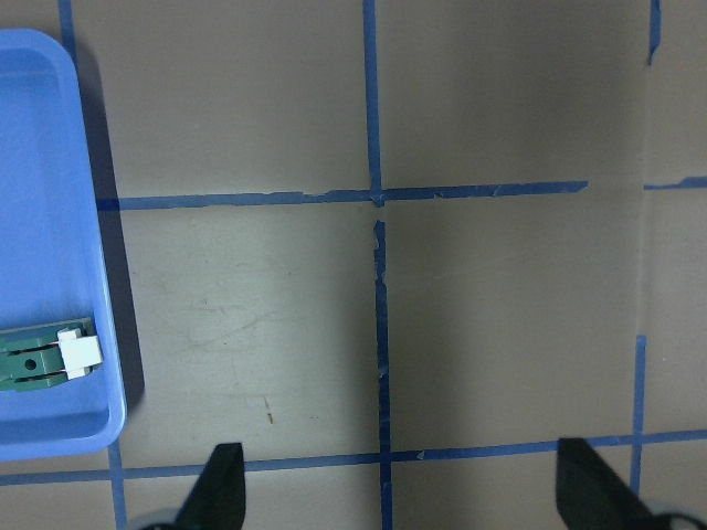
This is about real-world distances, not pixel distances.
Say how far point (664,331) is from point (481,108). A rough figure will do. -> The vector from point (664,331) to point (481,108) has a length of 0.27 meters.
Say how far point (651,431) is from point (338,65). A rough figure will do. -> The vector from point (651,431) to point (338,65) has a length of 0.44 meters.
Say how far point (127,96) is from point (633,50). A rough figure will do. -> The vector from point (127,96) to point (633,50) has a length of 0.42 meters.
